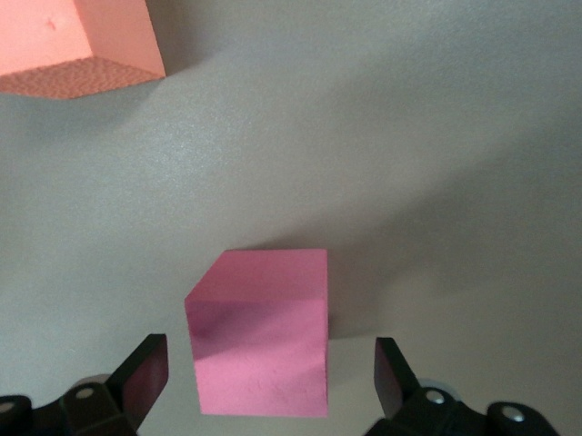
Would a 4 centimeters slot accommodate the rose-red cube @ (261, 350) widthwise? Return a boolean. False
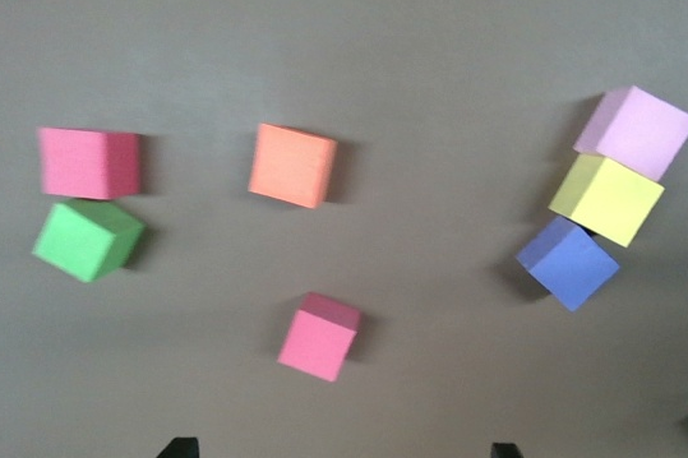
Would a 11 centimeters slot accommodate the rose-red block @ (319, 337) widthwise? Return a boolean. True
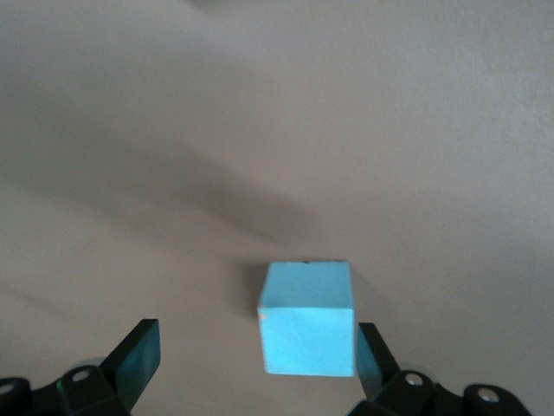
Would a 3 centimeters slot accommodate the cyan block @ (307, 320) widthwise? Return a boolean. False
